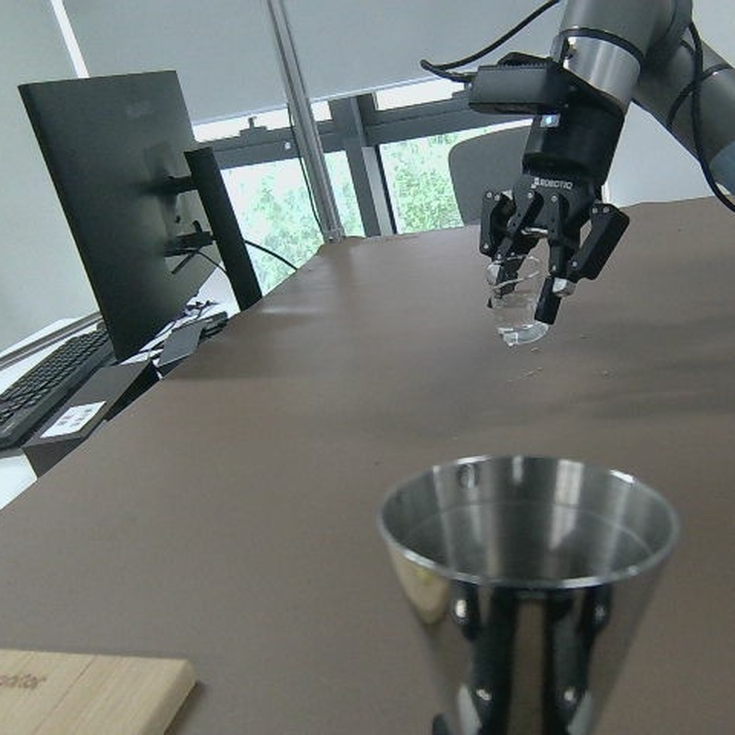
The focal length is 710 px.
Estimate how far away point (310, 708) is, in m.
0.385
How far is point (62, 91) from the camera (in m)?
0.800
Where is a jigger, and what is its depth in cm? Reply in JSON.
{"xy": [527, 559], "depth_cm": 14.3}
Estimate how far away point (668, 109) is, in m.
0.613
